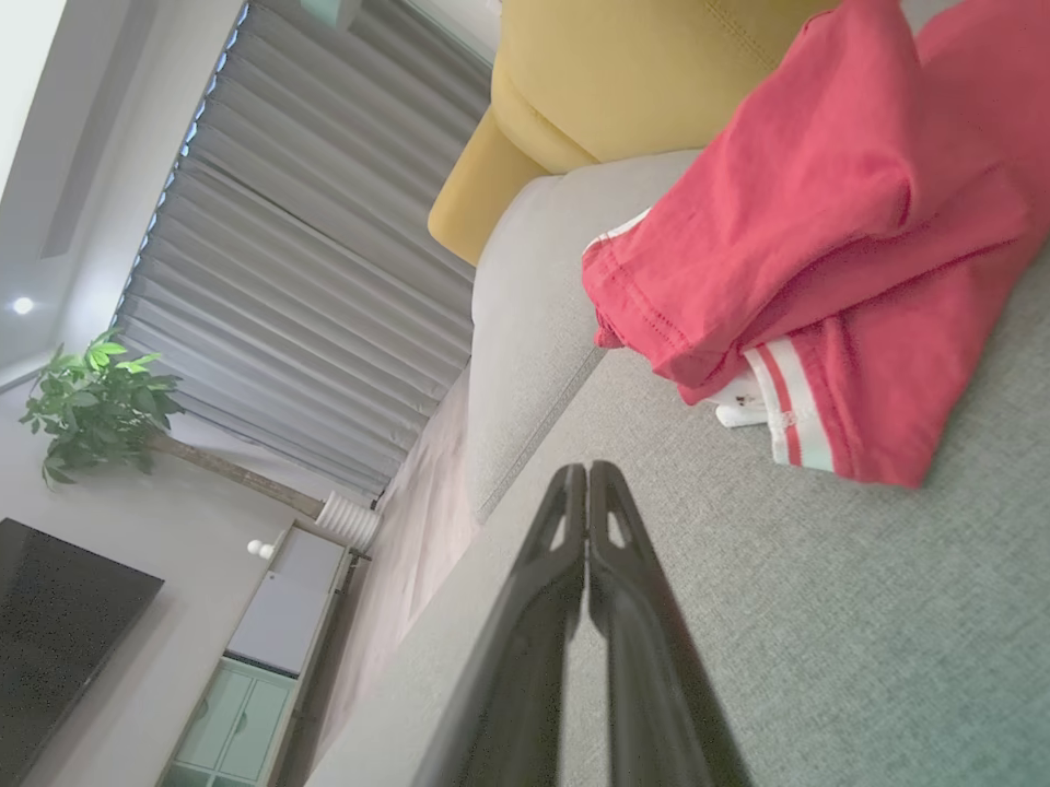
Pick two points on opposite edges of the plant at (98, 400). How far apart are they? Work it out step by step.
Physical span ~ 65.6 cm
Edge pixels: (80, 353), (124, 465)
Span in pixels = sqrt((124 - 80)**2 + (465 - 353)**2) = 120 px
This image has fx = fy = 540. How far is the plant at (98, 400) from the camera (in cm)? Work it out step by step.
Distance from the camera = focal length * physical span / span in pixels = 540 * 65.6 / 120 = 295.2 cm
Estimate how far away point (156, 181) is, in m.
2.982
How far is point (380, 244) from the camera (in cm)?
344.4
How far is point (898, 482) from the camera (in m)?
0.153
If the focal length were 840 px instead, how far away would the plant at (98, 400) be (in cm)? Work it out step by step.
Distance from the camera = focal length * physical span / span in pixels = 840 * 65.6 / 120 = 459.2 cm
